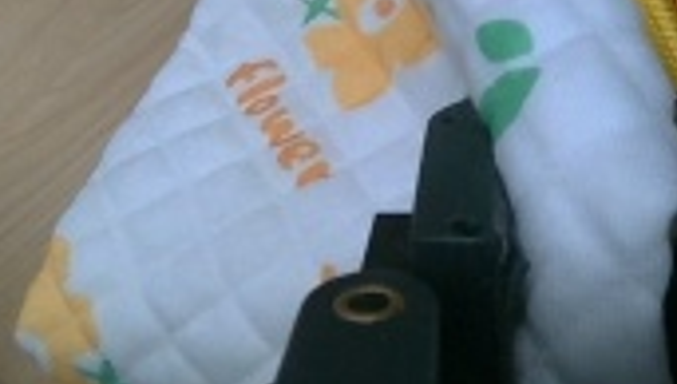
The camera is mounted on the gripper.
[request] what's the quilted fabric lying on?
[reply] a wood-grain surface
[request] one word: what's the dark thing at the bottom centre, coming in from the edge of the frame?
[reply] gripper
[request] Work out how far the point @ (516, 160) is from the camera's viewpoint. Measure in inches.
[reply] 3.3 in
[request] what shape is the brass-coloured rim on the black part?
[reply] a round ring
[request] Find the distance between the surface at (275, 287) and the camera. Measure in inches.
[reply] 4.2 in
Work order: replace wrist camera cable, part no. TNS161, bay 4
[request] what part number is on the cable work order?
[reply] The part number is TNS161.
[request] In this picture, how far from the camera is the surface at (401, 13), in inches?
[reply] 4.9 in
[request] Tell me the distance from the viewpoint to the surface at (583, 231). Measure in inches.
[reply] 3.1 in
